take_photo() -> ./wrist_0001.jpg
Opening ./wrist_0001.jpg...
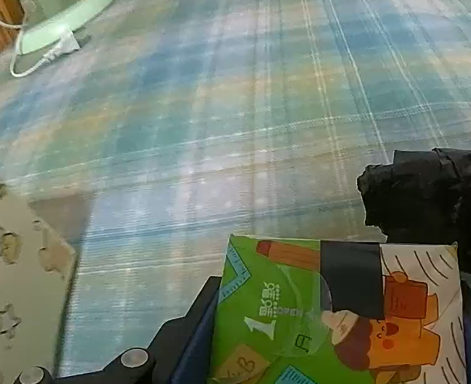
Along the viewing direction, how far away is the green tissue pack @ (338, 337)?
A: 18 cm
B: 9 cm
B

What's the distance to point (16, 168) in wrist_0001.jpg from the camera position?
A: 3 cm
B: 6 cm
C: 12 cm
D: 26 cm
D

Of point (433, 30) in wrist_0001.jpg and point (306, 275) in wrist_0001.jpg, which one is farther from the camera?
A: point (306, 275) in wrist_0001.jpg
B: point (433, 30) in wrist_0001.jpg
B

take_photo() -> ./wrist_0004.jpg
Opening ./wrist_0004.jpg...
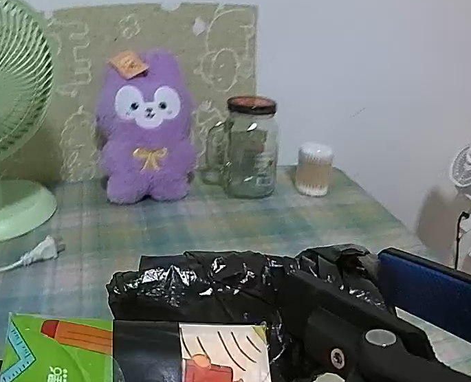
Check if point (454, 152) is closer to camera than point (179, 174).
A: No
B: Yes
A

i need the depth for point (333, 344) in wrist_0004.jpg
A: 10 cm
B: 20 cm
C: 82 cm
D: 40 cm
A

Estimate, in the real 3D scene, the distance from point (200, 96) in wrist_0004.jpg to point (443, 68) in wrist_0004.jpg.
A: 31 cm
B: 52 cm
B

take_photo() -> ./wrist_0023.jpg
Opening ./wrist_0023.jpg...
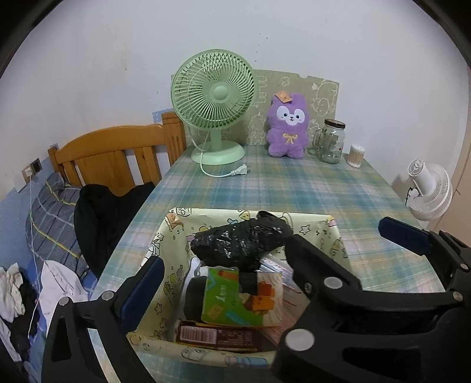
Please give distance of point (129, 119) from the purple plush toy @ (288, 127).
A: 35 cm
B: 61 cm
B

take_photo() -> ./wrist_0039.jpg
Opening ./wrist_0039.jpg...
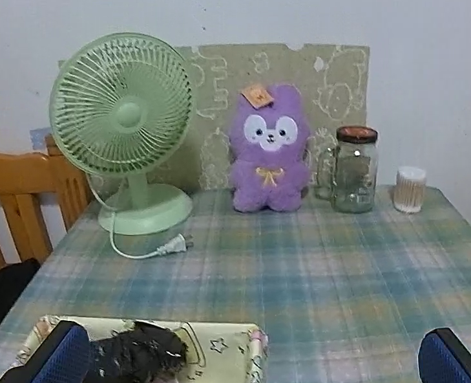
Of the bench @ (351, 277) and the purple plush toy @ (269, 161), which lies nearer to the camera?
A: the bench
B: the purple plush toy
A

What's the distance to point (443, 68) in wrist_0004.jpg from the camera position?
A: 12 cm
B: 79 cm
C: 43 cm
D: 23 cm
B

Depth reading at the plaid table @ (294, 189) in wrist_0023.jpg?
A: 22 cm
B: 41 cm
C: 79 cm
B

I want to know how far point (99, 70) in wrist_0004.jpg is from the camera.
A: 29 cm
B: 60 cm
B

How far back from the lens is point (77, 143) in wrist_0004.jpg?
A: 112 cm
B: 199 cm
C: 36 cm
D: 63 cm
D

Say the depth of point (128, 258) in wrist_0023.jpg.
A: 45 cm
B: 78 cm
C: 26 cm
C

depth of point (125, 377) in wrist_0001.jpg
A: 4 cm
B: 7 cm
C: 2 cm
B

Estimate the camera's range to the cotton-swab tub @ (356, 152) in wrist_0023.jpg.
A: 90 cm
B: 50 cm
B

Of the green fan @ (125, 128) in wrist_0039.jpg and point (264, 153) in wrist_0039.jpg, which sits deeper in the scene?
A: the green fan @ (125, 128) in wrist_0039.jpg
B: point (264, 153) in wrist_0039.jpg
B

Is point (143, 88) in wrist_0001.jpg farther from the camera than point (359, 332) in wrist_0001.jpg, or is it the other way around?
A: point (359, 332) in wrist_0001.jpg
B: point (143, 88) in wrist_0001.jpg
B

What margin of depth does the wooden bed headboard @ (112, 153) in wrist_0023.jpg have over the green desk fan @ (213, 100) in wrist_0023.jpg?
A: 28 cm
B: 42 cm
A

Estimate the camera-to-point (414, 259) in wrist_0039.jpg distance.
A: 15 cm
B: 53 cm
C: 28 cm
B

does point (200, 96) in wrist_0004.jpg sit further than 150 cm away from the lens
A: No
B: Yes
A

